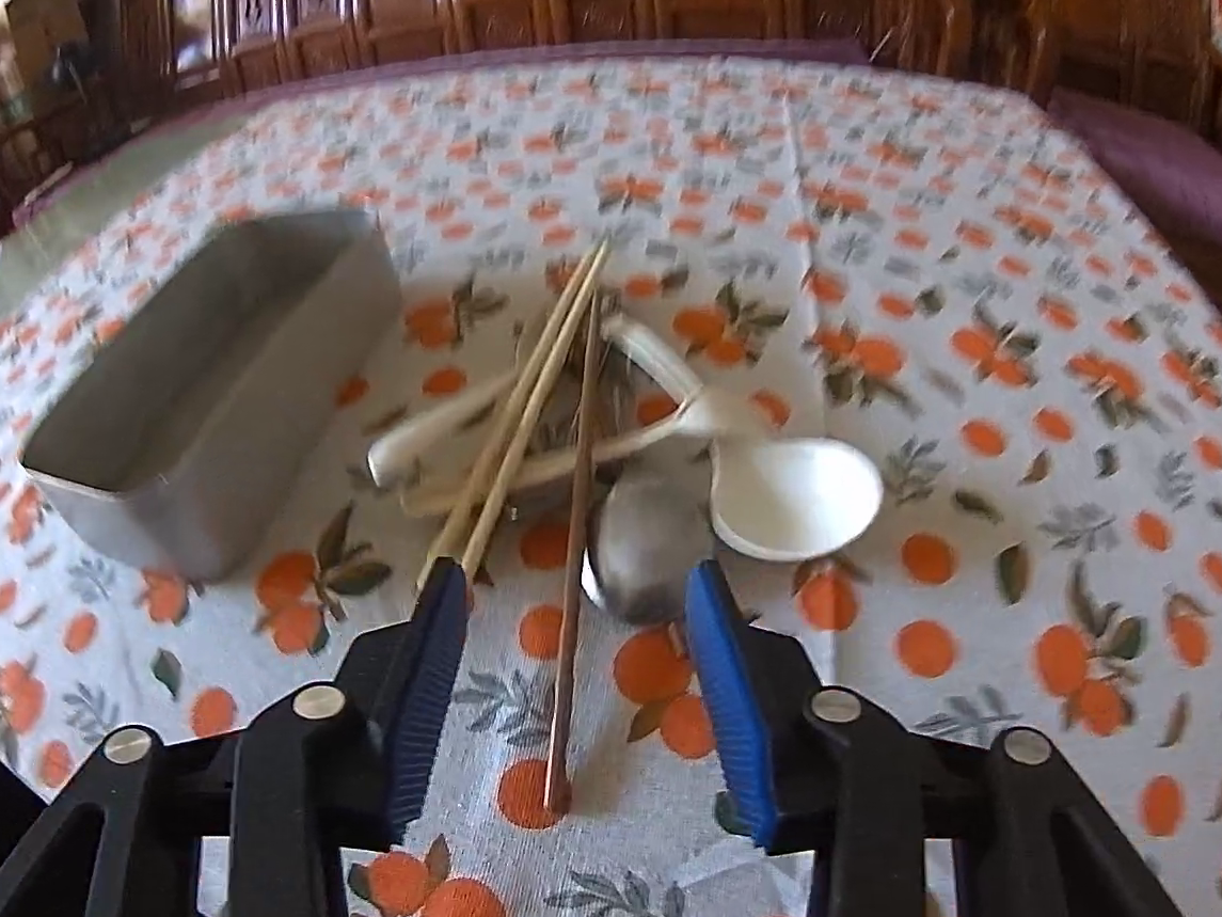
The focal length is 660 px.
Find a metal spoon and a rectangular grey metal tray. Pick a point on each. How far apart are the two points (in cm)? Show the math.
Metal spoon: at (648, 533), depth ≈ 20.7 cm
Rectangular grey metal tray: at (239, 388), depth ≈ 22.5 cm
Offset in the image plane ≈ 15.7 cm
Depth offset = 22.5 - 20.7 = 1.8 cm
Distance = √(offset in the image plane² + depth offset²) = √(15.7² + 1.8²) = 15.8 cm
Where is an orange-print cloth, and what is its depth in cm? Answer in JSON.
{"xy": [1099, 552], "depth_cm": 18.7}
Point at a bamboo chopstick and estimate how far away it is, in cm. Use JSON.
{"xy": [559, 792], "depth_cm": 16.2}
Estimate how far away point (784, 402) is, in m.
0.264
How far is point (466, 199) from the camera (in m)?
0.440
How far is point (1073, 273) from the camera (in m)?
0.312
